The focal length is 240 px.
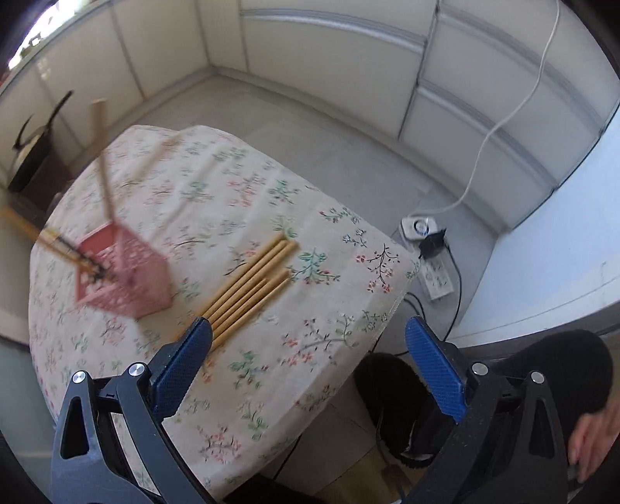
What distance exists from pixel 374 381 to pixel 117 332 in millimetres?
432

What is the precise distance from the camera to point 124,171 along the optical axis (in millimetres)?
327

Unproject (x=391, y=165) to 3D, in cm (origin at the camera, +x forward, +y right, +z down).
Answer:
(68.4, 25.6, -27.5)

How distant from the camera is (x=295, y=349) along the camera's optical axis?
0.227 metres

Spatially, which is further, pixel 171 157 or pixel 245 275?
pixel 171 157

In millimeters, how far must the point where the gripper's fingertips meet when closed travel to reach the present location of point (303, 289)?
124

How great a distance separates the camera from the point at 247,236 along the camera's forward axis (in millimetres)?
281

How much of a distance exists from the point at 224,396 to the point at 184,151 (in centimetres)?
38.1

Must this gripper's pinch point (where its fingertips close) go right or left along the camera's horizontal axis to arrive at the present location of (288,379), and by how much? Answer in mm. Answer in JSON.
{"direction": "left", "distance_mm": 21}

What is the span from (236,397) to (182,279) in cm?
15.0

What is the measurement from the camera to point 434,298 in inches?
19.16

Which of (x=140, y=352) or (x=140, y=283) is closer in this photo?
(x=140, y=283)

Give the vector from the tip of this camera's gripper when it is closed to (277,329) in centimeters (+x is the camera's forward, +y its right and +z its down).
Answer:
(10.6, -3.3, 4.3)

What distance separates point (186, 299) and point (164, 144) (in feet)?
1.004

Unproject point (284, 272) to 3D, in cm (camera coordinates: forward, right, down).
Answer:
(25.8, -2.7, 2.1)

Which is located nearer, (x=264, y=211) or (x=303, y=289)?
(x=303, y=289)

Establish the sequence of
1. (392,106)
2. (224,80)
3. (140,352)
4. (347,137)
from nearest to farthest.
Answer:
1. (140,352)
2. (392,106)
3. (347,137)
4. (224,80)

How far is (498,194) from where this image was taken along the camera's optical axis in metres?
0.465

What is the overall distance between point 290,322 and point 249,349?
52mm

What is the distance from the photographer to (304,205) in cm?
29.7

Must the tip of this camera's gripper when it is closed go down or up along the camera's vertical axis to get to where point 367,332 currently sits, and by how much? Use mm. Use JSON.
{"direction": "down", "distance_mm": 49}

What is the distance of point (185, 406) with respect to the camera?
0.196 m

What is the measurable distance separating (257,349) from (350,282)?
12.2cm

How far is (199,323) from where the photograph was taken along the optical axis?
94 millimetres

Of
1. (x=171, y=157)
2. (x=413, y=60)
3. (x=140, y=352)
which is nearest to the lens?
(x=140, y=352)

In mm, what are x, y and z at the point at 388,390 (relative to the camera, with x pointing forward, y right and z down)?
(370, 144, 251)

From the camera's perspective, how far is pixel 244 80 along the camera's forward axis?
0.908 meters
